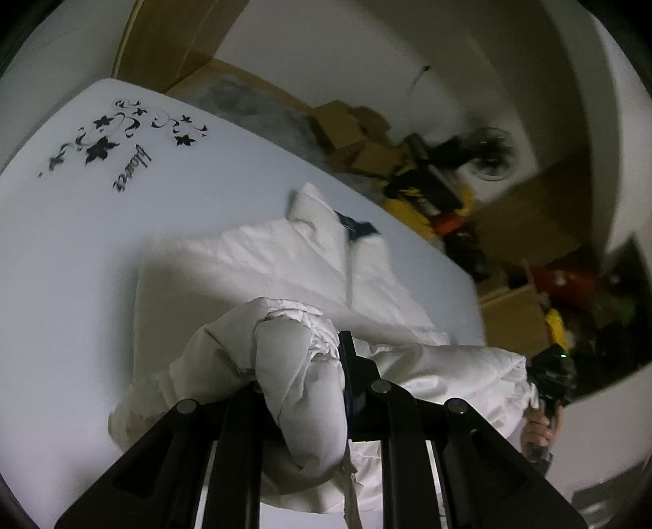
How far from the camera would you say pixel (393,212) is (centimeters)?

146.2 cm from the camera.

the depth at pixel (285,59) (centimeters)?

Around 111.3 cm.

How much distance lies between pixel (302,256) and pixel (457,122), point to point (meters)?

About 1.806 m apart.

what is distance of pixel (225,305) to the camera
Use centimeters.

That's 28.3 cm.

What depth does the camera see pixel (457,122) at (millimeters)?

1400 mm from the camera.

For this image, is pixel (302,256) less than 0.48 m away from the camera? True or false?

True

